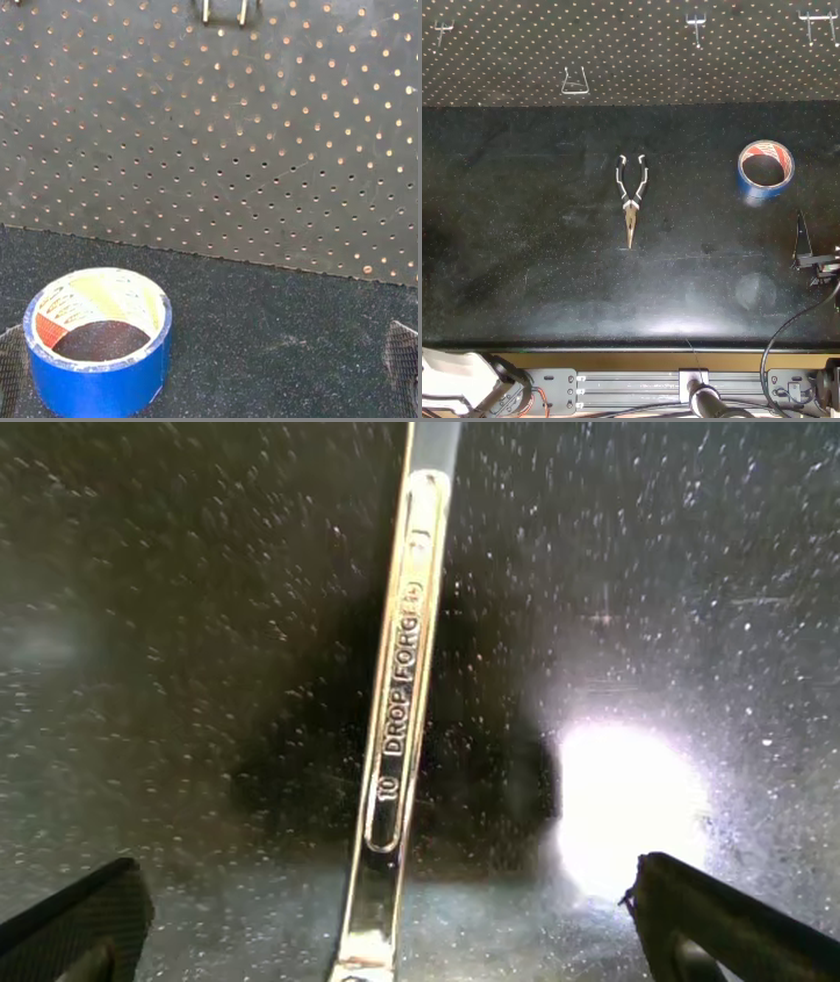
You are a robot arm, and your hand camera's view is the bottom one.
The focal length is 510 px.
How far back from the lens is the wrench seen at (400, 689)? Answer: approx. 11.7cm
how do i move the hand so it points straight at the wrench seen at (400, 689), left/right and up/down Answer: right 0.3cm; up 2.6cm
